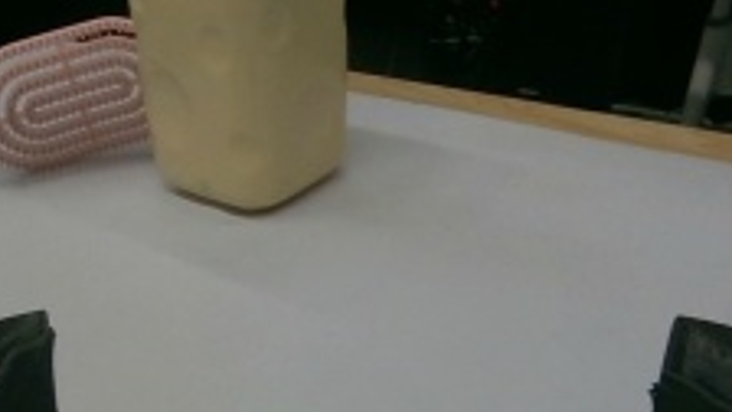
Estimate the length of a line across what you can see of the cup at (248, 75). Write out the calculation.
Actual span: about 9.7 cm
Edge pixels: (142, 75), (344, 75)
Apparent span = 344 - 142 = 202 px
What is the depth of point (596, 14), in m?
1.583
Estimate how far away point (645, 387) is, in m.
0.234
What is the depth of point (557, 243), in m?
0.313
